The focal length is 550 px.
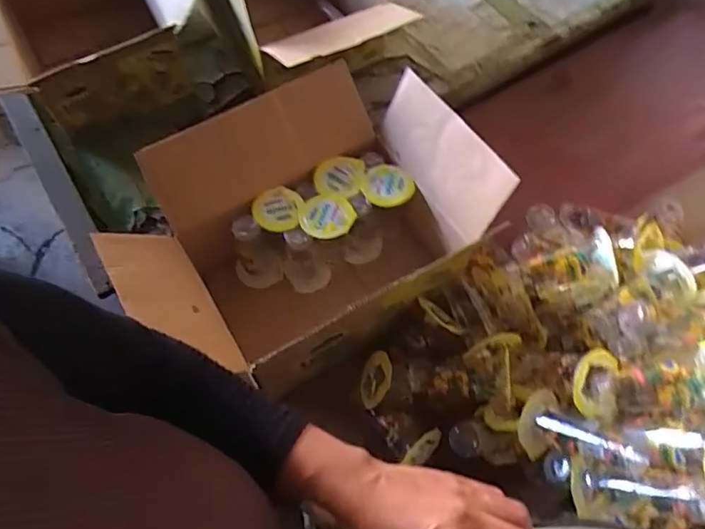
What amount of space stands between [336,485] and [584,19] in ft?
3.428

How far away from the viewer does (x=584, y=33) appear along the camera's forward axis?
1064 mm

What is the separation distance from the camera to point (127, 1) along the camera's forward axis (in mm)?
1017

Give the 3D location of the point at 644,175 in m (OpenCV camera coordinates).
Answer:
(0.501, -0.153, 0.950)

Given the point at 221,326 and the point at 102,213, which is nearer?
the point at 221,326

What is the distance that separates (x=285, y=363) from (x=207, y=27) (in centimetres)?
64.2

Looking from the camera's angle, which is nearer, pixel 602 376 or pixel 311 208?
pixel 602 376

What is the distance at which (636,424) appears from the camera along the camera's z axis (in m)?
0.600

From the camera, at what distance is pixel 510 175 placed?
2.252 feet

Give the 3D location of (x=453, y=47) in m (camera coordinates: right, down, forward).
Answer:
(0.198, -0.426, 1.083)

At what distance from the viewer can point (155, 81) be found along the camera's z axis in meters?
0.925

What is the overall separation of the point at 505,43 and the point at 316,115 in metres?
0.462

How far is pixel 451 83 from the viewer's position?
1.011 m

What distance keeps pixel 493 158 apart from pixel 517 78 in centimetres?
44.6

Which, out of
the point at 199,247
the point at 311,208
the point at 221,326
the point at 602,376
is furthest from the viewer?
the point at 199,247

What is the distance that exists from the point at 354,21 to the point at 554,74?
0.405m

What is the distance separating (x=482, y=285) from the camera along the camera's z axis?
795 millimetres

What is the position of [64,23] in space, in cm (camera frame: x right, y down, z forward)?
(-59.1, -49.3, 111.7)

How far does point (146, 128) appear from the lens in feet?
2.917

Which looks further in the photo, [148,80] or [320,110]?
[148,80]

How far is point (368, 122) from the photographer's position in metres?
0.817

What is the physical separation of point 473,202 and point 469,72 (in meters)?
0.387

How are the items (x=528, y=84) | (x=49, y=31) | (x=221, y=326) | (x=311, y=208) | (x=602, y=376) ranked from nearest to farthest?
1. (x=602, y=376)
2. (x=221, y=326)
3. (x=311, y=208)
4. (x=528, y=84)
5. (x=49, y=31)
